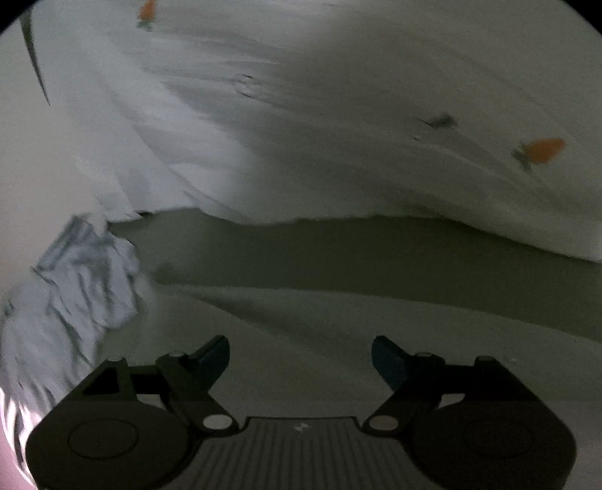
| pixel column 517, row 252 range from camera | 0.296 metres |
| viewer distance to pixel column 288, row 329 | 0.266 metres |
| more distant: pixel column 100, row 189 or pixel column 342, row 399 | pixel column 100, row 189 |
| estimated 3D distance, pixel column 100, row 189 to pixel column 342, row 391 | 0.467 metres |
